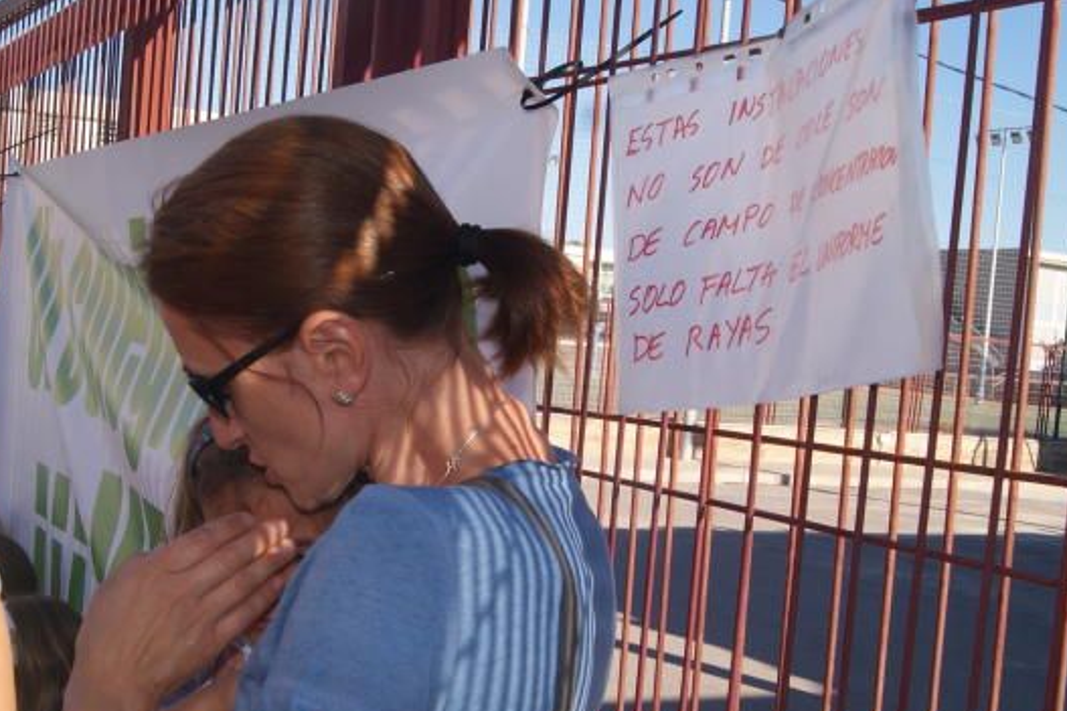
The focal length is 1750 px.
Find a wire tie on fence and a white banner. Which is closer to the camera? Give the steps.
Wire tie on fence: pixel (586, 71), depth ≈ 152.3 cm
White banner: pixel (110, 333), depth ≈ 200.8 cm
Compare the depths: 152.3 < 200.8
Answer: wire tie on fence
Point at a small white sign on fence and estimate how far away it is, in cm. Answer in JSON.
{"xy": [776, 211], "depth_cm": 130.6}
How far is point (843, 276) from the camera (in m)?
1.235
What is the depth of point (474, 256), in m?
1.168
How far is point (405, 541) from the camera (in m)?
0.940
